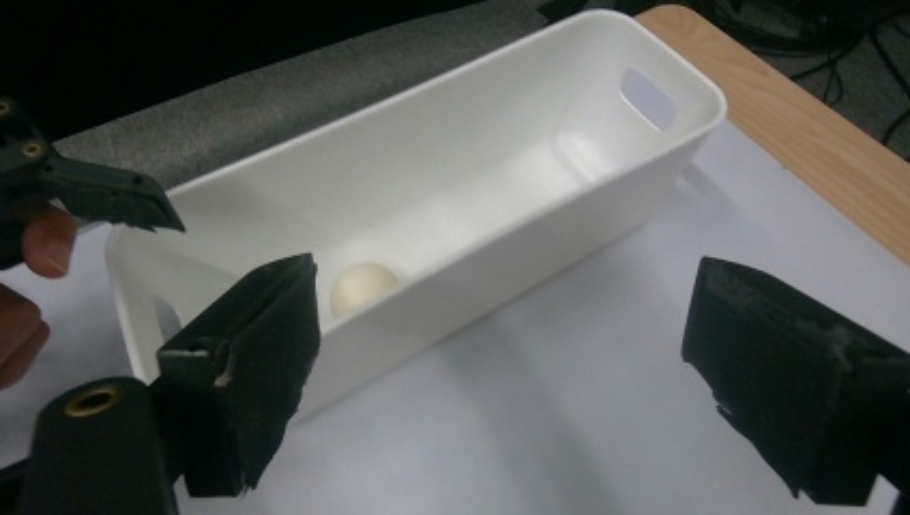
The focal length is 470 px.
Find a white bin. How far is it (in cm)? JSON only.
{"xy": [468, 185], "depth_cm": 31.0}
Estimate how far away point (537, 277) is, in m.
0.259
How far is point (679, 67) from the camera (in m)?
0.230
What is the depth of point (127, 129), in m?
1.218
